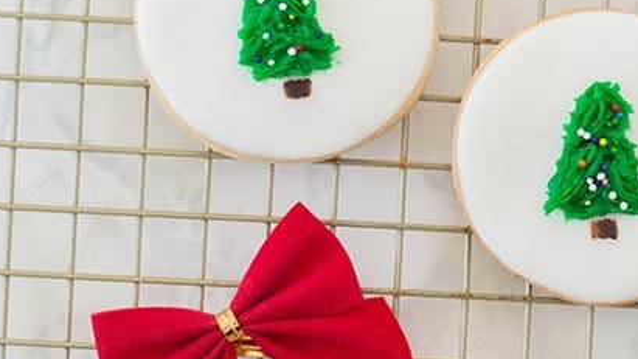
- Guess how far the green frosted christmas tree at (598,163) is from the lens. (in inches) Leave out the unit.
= 19
